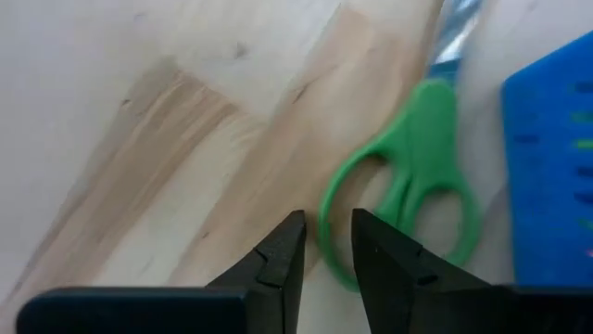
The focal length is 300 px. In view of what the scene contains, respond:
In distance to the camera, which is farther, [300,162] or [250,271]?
[300,162]

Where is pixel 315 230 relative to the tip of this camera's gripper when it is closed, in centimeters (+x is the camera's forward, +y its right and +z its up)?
(-0.3, -0.4, -0.2)

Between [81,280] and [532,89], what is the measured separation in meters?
0.161

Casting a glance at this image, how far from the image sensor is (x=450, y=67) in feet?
0.329

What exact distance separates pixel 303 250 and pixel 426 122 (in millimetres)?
58

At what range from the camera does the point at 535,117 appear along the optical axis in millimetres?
90

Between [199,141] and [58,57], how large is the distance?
1.95 inches

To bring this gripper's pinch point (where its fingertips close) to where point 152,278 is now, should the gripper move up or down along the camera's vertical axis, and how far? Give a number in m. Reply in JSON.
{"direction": "down", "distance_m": 0.019}

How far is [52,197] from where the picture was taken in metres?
0.099

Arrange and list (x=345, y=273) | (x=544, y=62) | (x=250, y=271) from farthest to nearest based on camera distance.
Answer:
(x=345, y=273), (x=544, y=62), (x=250, y=271)

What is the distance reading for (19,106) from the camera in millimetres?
94

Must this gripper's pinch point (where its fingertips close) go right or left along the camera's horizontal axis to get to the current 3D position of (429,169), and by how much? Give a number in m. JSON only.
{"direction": "right", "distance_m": 0.034}

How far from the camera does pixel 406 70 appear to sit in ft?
0.329

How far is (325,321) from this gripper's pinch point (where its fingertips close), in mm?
38

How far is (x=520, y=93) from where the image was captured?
0.094m

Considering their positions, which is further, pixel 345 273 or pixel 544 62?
pixel 345 273

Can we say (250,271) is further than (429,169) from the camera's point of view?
No

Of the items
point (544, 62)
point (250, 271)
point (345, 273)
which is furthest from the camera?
point (345, 273)

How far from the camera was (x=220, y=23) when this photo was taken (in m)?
0.094

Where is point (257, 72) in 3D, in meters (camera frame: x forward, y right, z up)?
(0.097, -0.014, 0.032)

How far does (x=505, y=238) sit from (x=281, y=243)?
89mm

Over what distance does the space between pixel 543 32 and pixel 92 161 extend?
0.518 ft

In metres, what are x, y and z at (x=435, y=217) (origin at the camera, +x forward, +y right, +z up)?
(0.108, 0.050, -0.017)

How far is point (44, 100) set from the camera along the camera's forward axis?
0.094 m

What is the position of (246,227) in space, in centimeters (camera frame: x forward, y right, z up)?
(10.5, -1.8, -2.0)

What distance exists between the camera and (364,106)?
0.332 ft

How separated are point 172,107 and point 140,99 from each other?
0.010m
